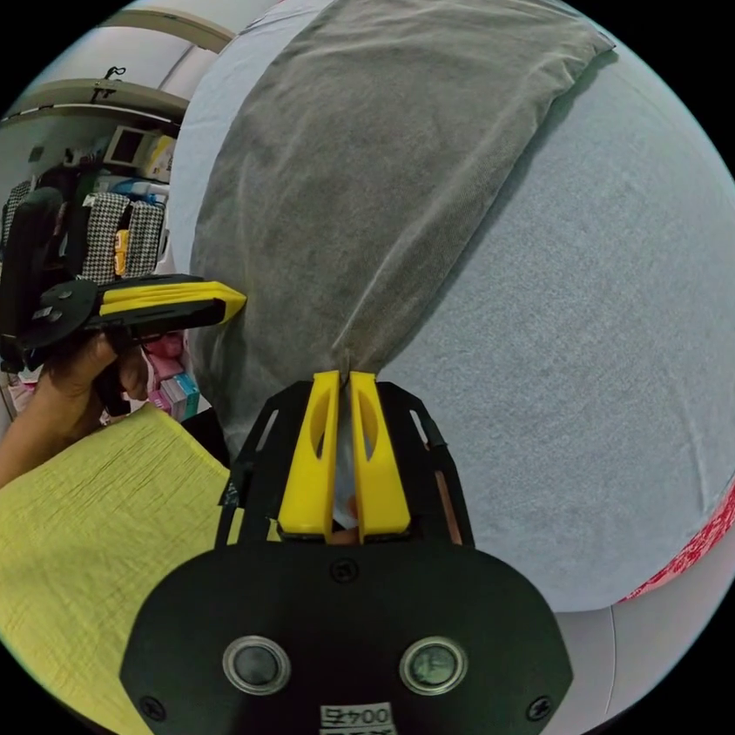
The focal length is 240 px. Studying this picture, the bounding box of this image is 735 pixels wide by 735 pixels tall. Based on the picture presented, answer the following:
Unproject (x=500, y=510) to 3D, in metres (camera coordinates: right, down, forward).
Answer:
(0.161, 0.166, 0.231)

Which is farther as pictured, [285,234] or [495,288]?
[285,234]

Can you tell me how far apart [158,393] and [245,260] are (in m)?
3.078

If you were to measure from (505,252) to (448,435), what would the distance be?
189 millimetres

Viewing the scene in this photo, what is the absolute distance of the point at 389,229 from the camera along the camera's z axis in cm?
21.6

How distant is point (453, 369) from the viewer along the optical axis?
0.228 metres

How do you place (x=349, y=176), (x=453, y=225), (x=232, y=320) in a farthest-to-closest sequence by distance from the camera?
(x=232, y=320), (x=349, y=176), (x=453, y=225)

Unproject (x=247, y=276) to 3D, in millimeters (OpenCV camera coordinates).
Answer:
(-154, -121, 279)

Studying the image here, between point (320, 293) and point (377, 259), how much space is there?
72 millimetres

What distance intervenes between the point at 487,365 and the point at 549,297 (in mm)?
88

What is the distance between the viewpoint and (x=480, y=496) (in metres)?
0.238

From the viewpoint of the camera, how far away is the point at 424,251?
18.4cm

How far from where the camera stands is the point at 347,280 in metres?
0.242

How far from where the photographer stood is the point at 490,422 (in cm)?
22.2

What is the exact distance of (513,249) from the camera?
0.185m

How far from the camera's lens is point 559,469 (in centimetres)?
19.9

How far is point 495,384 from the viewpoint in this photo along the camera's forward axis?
215 millimetres

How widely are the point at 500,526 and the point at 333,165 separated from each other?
466 millimetres

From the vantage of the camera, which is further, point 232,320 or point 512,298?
point 232,320

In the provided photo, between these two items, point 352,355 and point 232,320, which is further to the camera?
point 232,320

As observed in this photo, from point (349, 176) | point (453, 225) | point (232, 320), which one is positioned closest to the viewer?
point (453, 225)

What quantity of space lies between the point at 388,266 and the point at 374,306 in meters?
0.038

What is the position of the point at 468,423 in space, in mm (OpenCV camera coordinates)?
(104, 56, 231)
